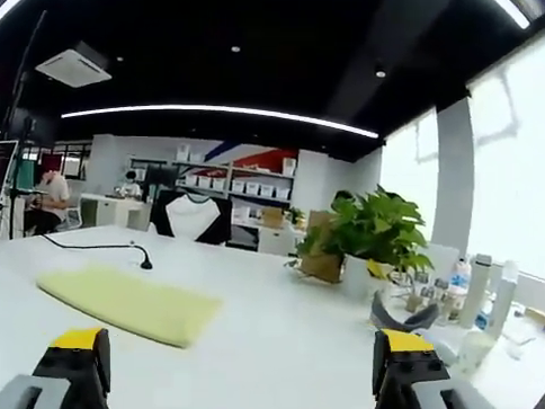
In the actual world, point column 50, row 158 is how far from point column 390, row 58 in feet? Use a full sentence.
The segment joining point column 50, row 158 and point column 390, row 58 has a length of 19.3 feet.
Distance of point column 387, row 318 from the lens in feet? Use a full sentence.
From the viewpoint of this photo, point column 387, row 318 is 1.4 feet away.
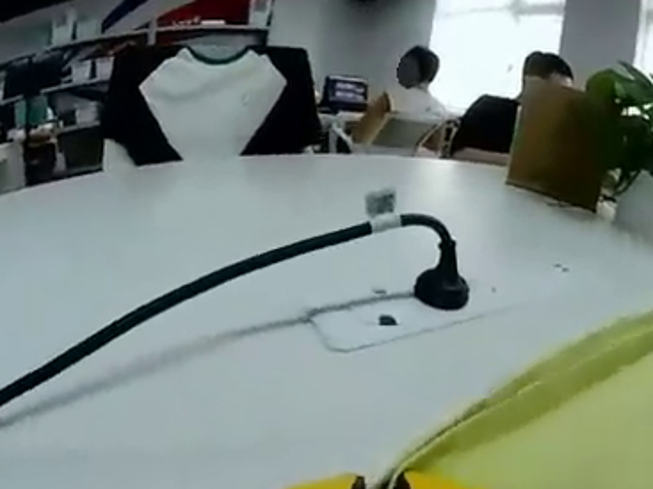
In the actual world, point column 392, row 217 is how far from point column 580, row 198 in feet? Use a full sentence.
The segment joining point column 392, row 217 and point column 580, row 198 has a length of 2.2 feet.
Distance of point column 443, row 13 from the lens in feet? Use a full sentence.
From the viewpoint of this photo, point column 443, row 13 is 11.1 feet away.
